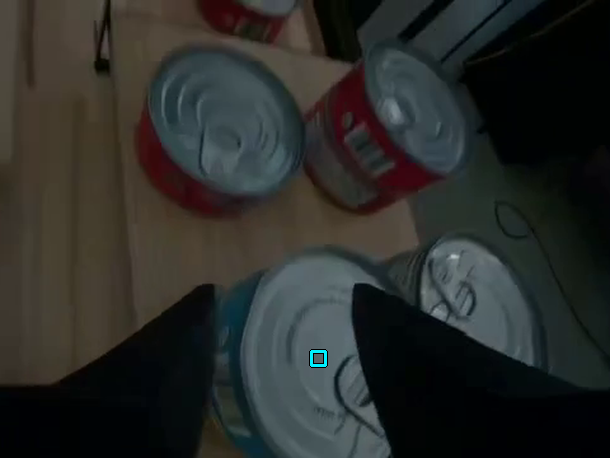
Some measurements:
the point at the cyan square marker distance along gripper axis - 3.3 cm.
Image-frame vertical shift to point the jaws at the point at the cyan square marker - Down.
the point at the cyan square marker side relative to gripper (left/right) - Right.
